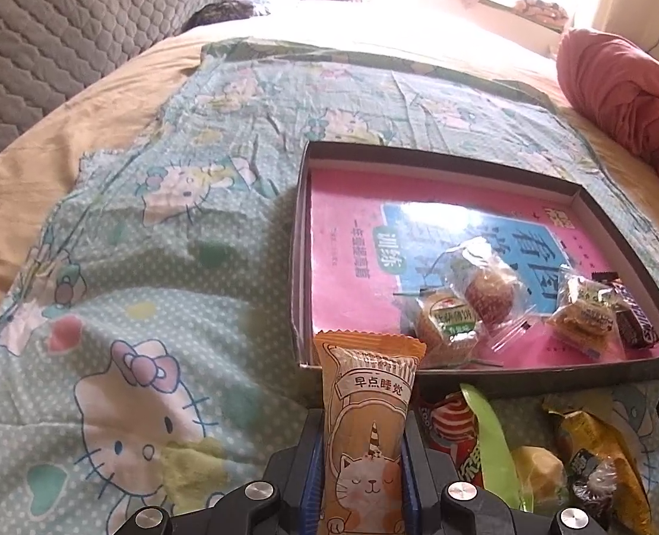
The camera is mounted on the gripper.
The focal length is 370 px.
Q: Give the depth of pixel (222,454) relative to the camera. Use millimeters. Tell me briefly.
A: Pixel (222,454) lies at roughly 136 millimeters from the camera.
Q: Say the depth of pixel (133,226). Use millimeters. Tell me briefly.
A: In camera coordinates, pixel (133,226) has a depth of 245 millimeters.
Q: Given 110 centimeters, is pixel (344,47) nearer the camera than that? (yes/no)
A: Yes
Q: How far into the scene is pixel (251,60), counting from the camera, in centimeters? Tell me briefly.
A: Along the camera's viewing axis, pixel (251,60) is 55.2 centimeters out.
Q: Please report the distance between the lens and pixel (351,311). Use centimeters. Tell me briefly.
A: Pixel (351,311) appears at a camera distance of 21.2 centimeters.
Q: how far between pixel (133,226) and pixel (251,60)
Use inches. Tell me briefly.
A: The 3D distance between pixel (133,226) and pixel (251,60) comes to 17.6 inches.
